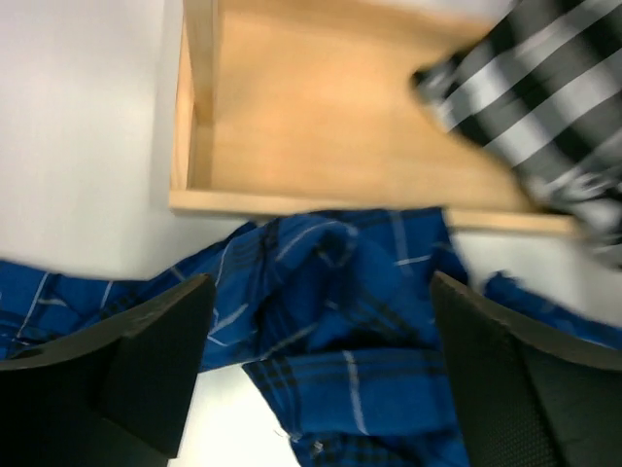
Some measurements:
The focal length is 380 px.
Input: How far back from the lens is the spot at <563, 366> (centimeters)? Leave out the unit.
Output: 6.6
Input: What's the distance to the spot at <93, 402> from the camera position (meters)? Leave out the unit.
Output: 0.074
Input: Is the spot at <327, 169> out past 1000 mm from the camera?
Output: no
